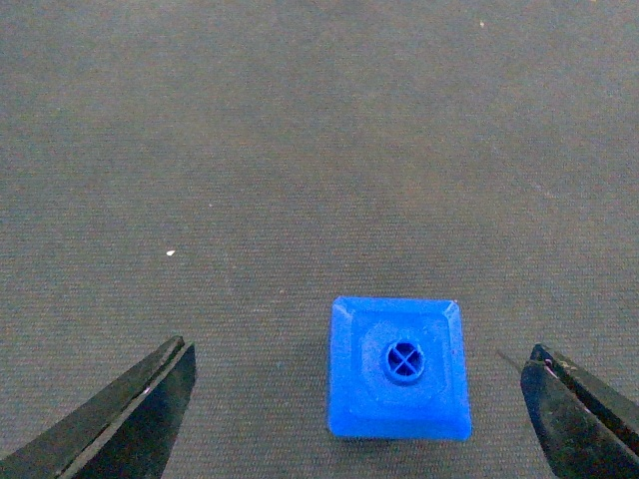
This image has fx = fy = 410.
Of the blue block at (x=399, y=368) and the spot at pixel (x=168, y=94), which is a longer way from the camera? The spot at pixel (x=168, y=94).
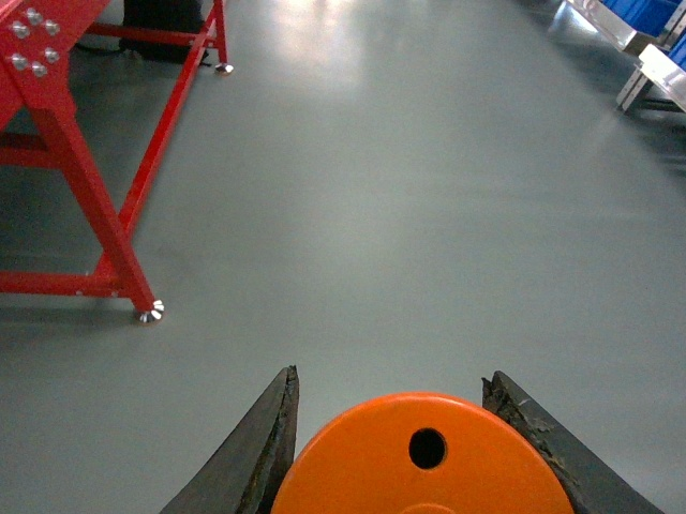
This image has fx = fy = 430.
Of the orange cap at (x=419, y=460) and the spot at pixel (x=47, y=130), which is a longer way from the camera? The spot at pixel (x=47, y=130).
